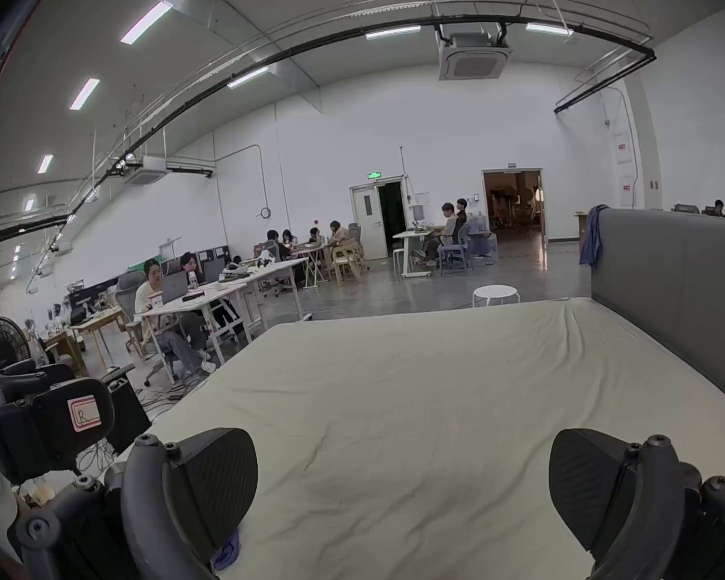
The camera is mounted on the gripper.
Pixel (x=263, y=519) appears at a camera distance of 17.2 inches.
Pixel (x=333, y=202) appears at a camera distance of 287.0 inches.
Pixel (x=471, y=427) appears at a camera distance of 23.8 inches.
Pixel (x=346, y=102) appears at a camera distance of 254.1 inches.
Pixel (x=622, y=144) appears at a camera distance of 167.6 inches.
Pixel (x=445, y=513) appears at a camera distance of 15.5 inches.
